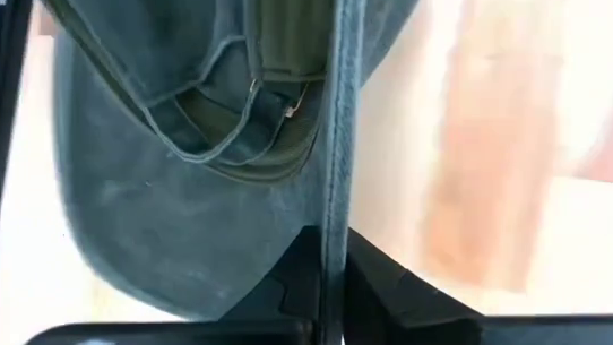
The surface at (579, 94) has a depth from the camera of 144mm.
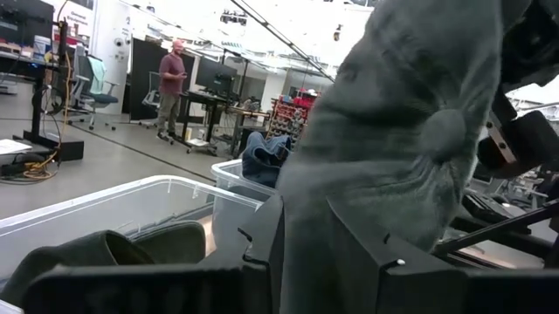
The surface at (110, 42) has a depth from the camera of 4714mm.
